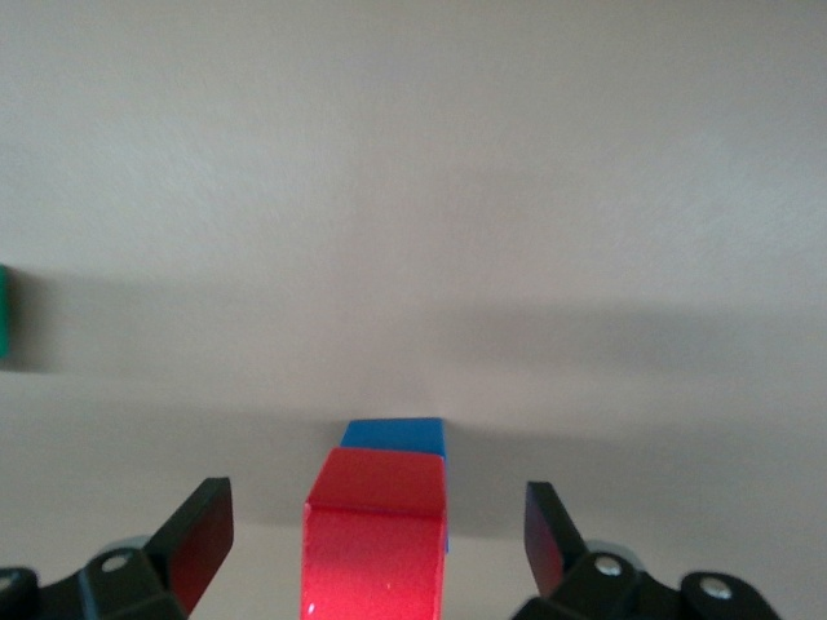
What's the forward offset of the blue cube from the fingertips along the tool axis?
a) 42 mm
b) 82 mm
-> b
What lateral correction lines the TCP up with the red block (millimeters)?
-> 4 mm to the left
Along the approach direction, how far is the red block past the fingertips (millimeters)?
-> 11 mm
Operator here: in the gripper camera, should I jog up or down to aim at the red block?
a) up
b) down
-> b
